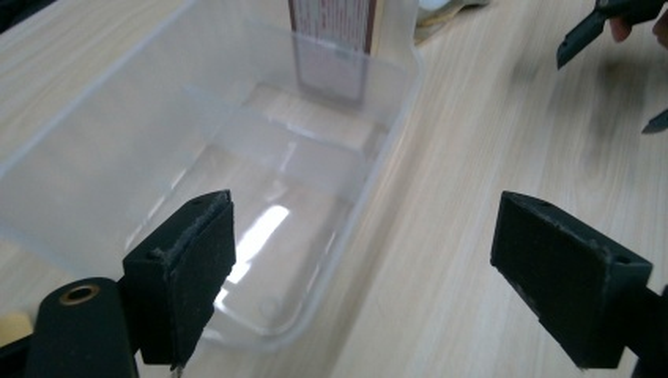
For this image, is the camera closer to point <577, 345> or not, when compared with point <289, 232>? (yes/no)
Yes.
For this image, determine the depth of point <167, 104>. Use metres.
0.218 m.
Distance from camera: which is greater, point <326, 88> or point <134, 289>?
Point <326, 88>.
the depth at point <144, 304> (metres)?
0.065 m.
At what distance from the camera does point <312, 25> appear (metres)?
0.229 m.
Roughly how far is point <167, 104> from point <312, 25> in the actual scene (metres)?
0.108 m.
